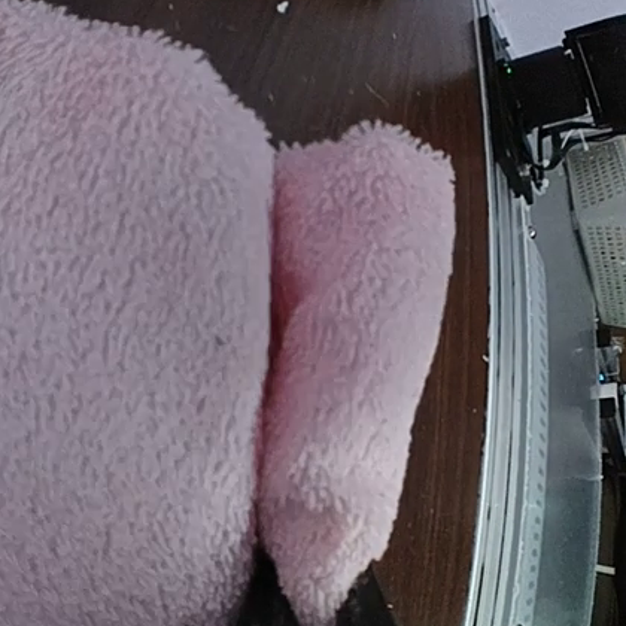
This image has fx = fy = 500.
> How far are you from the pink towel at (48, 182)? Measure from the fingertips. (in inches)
about 3.4 in
